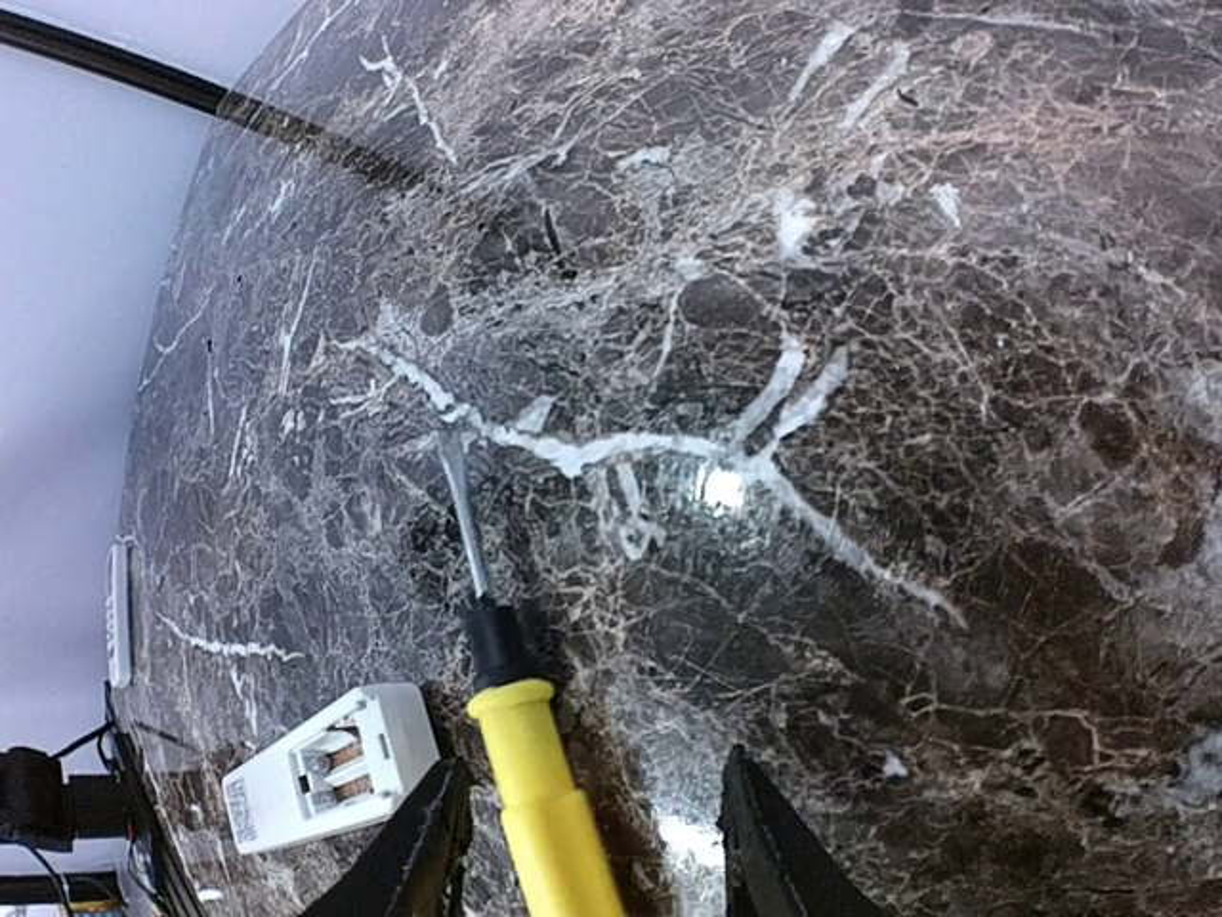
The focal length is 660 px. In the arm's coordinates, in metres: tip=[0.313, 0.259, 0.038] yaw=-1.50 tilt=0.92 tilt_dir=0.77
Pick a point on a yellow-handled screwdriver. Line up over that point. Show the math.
Yellow-handled screwdriver: at (558, 851)
Spot straight below the gripper: (694, 756)
Offset right in the picture ≈ -0.024 m
Offset up in the picture ≈ -0.021 m
Picture right, in the arm's axes = (cos(yaw), sin(yaw)) = (cos(-1.50), sin(-1.50)) = (0.071, -0.997)
Picture up, in the arm's axes = (-sin(yaw), cos(yaw)) = (0.997, 0.071)
Move = offset right × picture right + offset up × picture up = -0.024 × (0.071, -0.997) + (-0.021) × (0.997, 0.071) = (-0.023, 0.022) m
Goal = tip + move = (0.313, 0.259) + (-0.023, 0.022) = (0.290, 0.281) m
Length of the move = √((-0.023)² + 0.022²) = 0.032 m
Lined up already (within 0.02 m)? 0.032 ≥ 0.02, so no
